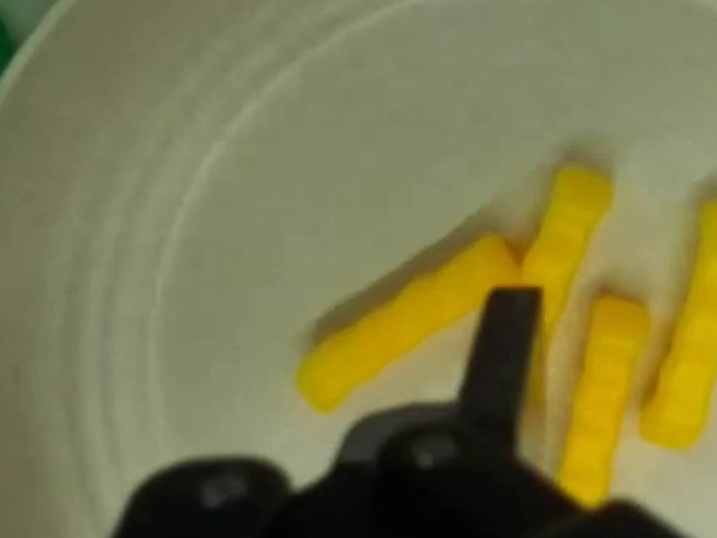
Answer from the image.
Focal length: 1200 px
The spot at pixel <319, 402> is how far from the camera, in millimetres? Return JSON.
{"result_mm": 268}
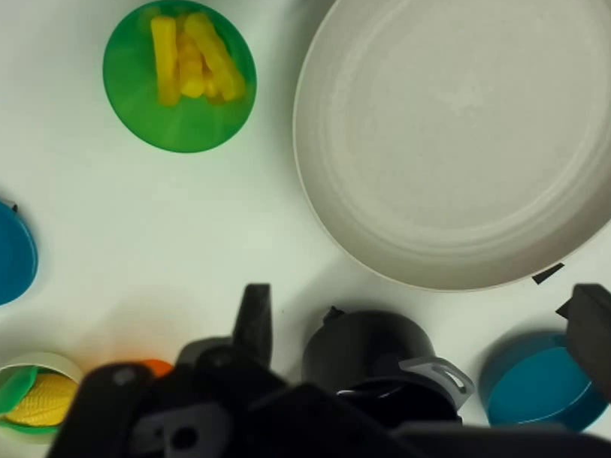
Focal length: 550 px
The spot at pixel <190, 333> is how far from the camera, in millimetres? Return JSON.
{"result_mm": 448}
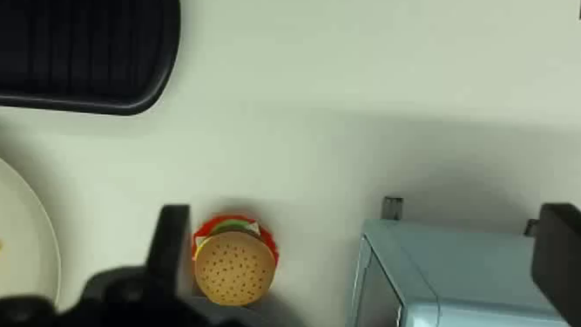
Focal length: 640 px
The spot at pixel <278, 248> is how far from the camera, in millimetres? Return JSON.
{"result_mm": 599}
